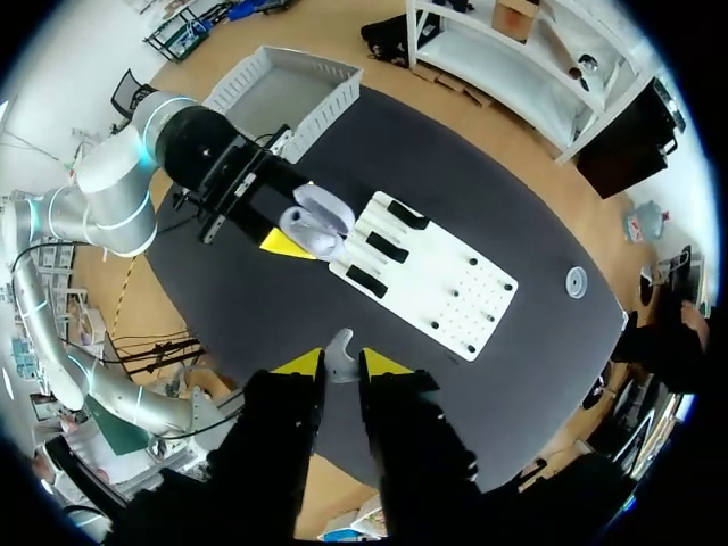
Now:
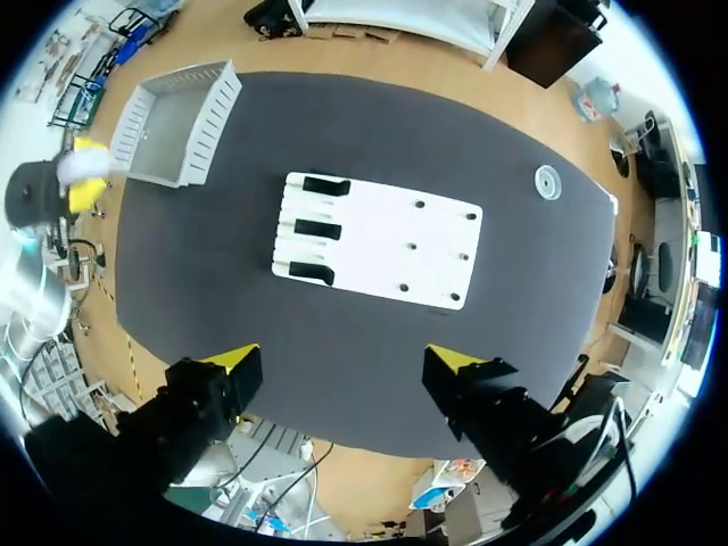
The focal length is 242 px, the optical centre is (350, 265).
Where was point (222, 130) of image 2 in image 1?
[329, 125]
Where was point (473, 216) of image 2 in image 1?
[510, 288]
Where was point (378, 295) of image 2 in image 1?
[411, 323]
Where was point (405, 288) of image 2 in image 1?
[435, 326]
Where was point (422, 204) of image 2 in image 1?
[475, 262]
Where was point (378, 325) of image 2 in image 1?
[399, 349]
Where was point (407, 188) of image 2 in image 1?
[467, 244]
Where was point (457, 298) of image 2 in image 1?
[473, 351]
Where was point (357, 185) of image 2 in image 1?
[431, 226]
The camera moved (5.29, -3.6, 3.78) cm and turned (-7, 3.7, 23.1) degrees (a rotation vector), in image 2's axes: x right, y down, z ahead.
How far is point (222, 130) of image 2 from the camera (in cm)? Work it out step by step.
Match in image 1: (329, 125)
Lens distortion: too large to triangulate
Depth by eye ≈ 34.4 cm
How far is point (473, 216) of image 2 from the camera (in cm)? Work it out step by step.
Match in image 1: (510, 288)
Lens distortion: too large to triangulate
Depth by eye ≈ 31.3 cm
